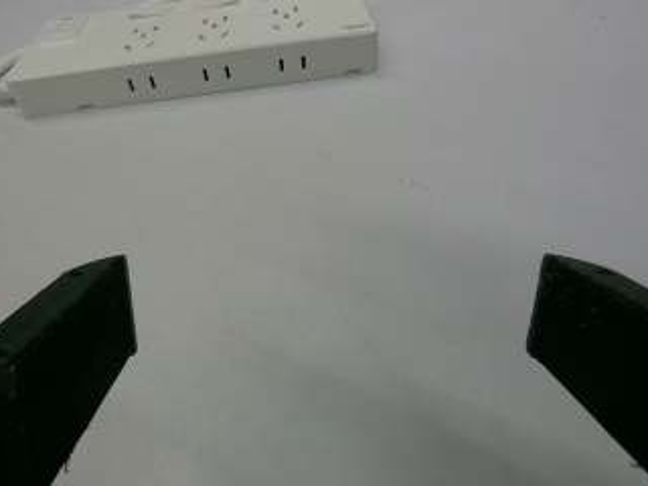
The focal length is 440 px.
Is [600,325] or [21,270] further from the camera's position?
[21,270]

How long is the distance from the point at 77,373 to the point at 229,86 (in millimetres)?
216

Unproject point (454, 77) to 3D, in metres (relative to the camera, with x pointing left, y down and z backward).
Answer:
(-0.072, -0.091, -0.249)

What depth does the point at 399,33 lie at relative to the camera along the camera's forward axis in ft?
0.953

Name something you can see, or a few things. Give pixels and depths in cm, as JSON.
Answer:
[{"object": "white power strip", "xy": [197, 49], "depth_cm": 24.0}]

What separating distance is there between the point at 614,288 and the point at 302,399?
0.283ft

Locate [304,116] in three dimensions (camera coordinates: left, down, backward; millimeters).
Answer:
(10, -67, -231)

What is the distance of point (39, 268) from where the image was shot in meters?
0.170

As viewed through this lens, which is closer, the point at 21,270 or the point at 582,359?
the point at 582,359

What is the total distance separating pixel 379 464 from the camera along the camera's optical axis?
0.119 meters

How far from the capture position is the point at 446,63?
0.260m

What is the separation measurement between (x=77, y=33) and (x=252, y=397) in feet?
0.854

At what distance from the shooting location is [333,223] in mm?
179

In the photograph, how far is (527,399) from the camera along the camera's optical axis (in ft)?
0.425

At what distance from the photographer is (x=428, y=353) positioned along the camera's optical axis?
0.459 ft

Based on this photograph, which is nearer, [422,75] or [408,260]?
[408,260]

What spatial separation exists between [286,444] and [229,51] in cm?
20.4

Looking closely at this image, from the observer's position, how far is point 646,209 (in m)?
0.176
